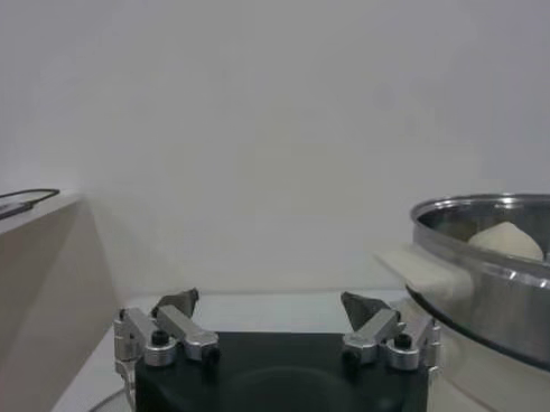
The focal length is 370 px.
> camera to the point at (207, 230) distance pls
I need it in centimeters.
67.2 cm.
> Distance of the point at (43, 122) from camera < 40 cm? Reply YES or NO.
NO.
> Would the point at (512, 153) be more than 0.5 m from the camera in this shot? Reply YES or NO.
YES.
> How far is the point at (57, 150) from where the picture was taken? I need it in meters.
0.630 m.
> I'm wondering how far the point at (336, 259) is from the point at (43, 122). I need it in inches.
22.8 in.
